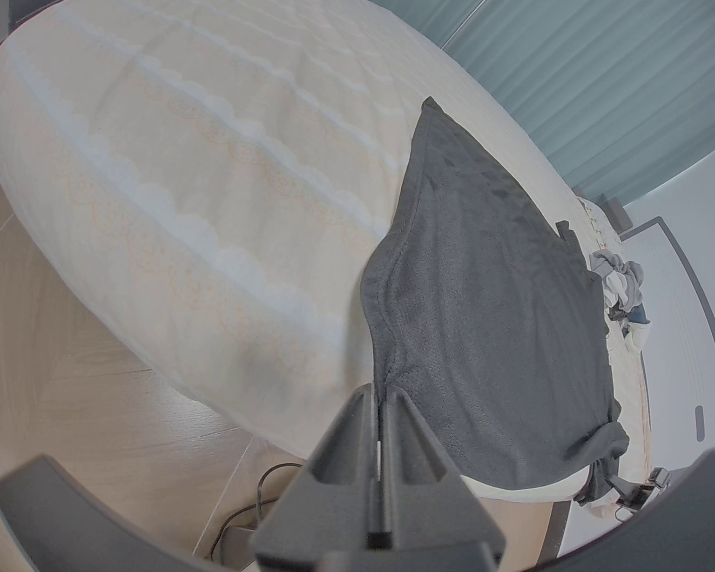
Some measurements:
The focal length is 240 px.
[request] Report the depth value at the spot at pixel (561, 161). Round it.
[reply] Around 46 inches
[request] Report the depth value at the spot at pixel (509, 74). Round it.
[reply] Around 36 inches
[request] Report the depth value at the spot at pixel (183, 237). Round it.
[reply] Around 4 inches
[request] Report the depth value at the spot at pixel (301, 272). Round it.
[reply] Around 5 inches
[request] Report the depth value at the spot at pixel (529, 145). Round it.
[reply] Around 30 inches
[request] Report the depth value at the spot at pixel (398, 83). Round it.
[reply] Around 11 inches
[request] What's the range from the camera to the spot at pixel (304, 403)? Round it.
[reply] Around 4 inches
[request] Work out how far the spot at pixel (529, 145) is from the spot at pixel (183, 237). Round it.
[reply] Around 46 inches
